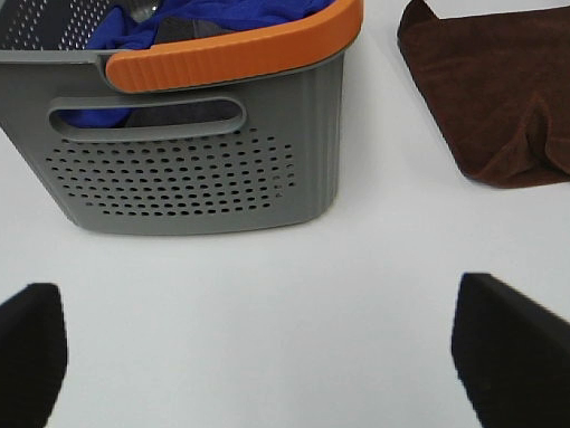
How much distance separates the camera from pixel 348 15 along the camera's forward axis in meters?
0.29

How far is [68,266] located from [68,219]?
4.9 cm

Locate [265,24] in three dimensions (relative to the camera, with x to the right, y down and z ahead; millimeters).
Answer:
(-19, -182, 518)

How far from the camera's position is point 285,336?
38.3 cm

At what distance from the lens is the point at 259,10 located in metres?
0.54

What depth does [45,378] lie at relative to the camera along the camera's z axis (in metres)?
0.11

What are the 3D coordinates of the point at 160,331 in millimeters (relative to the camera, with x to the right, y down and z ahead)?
(-88, 82, 393)

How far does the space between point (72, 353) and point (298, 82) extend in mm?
246

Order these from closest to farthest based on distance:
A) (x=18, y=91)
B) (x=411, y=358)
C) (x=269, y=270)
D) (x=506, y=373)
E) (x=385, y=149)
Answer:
(x=506, y=373)
(x=18, y=91)
(x=411, y=358)
(x=269, y=270)
(x=385, y=149)

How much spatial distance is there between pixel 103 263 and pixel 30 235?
0.08 meters

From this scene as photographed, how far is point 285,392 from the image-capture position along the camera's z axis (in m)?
0.36

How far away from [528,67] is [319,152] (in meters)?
0.28

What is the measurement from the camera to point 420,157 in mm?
473

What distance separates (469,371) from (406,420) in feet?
0.81

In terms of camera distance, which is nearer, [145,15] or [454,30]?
[454,30]

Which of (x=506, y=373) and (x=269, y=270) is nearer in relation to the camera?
(x=506, y=373)

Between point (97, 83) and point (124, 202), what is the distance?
0.404 ft

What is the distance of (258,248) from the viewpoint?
0.43m

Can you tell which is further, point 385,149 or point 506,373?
point 385,149

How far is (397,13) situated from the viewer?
1.979ft

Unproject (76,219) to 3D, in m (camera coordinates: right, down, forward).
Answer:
(-0.162, 0.004, 0.424)

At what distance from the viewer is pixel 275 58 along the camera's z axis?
0.928ft

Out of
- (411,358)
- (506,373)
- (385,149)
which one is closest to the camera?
(506,373)
